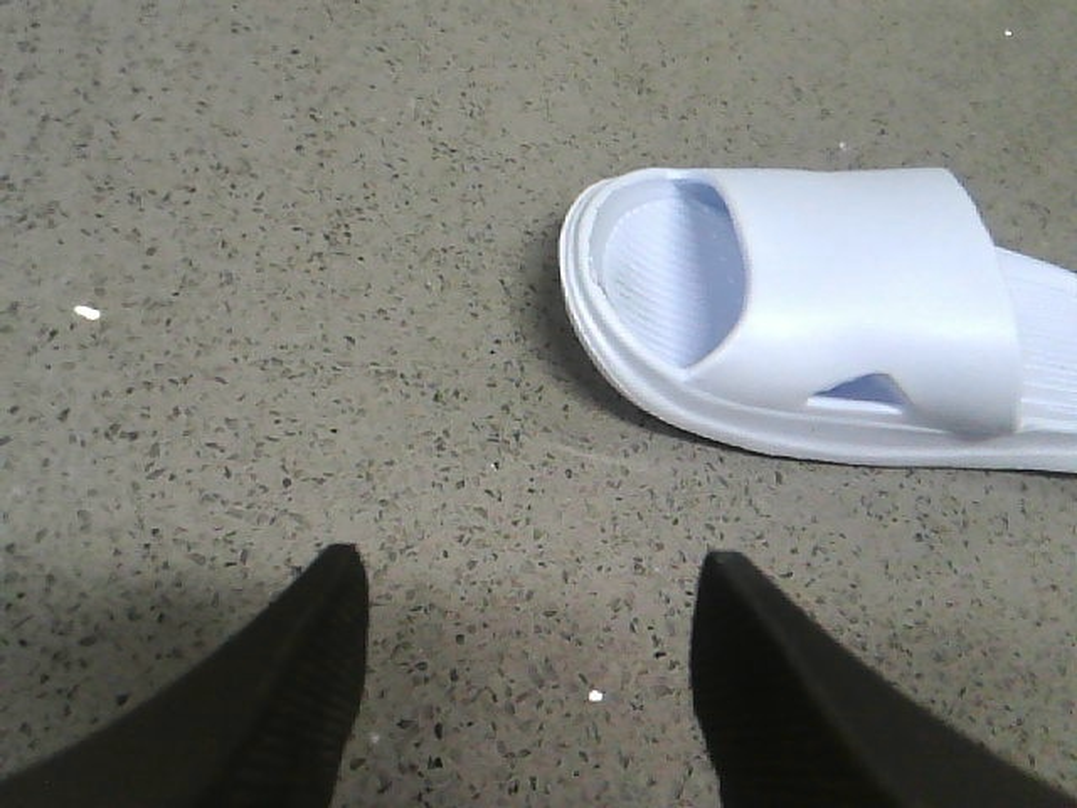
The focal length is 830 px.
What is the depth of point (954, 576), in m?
0.256
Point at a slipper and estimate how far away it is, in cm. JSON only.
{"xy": [813, 315], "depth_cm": 22.7}
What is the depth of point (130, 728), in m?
0.070
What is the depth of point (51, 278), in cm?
20.8
